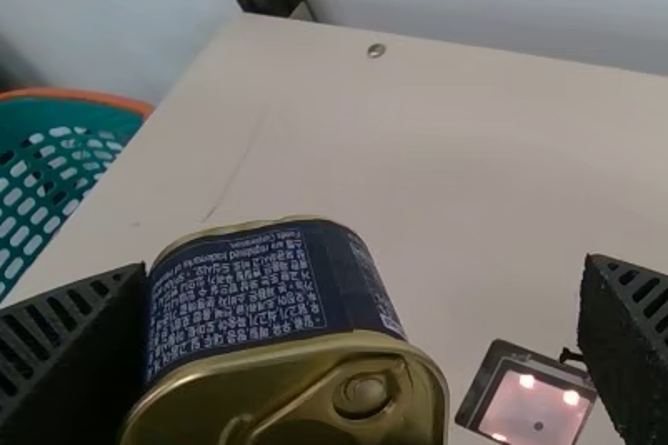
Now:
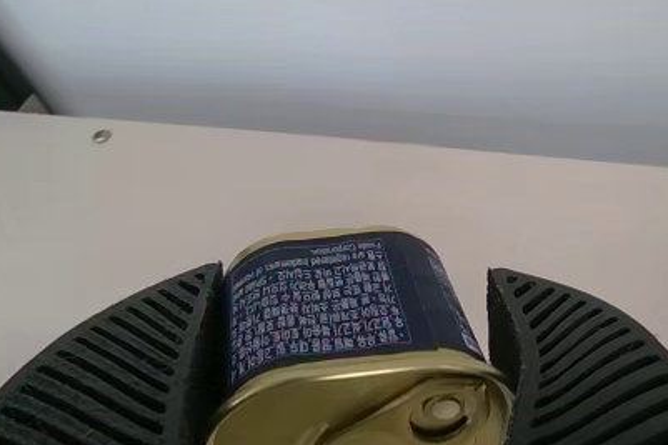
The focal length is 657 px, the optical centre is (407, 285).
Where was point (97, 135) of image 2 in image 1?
[371, 49]
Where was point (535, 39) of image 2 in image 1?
out of view
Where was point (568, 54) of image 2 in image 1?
out of view
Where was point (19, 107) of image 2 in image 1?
[289, 14]
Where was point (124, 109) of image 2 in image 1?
[391, 21]
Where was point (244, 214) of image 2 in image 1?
[532, 149]
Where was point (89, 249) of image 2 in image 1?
[363, 169]
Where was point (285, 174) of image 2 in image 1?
[582, 109]
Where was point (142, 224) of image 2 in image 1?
[419, 148]
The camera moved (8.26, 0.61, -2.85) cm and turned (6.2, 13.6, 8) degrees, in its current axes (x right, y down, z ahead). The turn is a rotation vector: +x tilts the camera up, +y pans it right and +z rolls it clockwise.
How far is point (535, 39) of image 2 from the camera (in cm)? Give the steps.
In image 1: out of view, so can't triangulate
Depth by eye ≈ 42.1 cm
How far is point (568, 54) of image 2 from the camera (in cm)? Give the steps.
In image 1: out of view, so can't triangulate
Depth by eye ≈ 42.3 cm
